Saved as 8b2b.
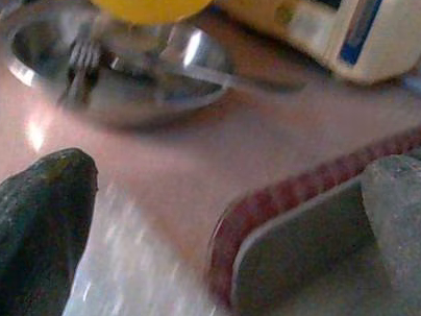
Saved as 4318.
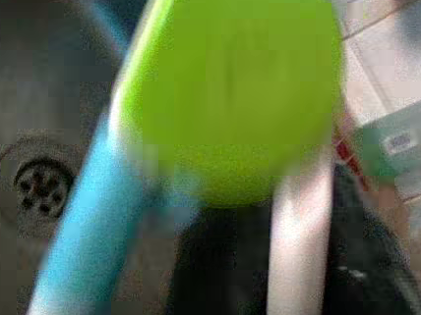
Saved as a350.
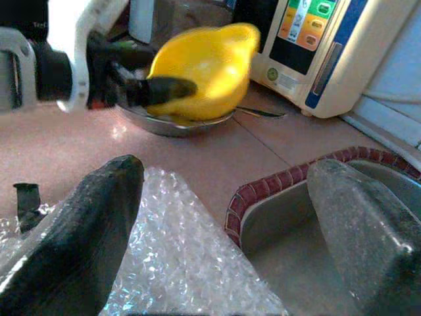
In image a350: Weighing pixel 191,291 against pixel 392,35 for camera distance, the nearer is pixel 191,291.
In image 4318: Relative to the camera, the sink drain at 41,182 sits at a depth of 31.1 cm.
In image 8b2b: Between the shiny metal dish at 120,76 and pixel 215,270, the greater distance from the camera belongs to the shiny metal dish at 120,76.
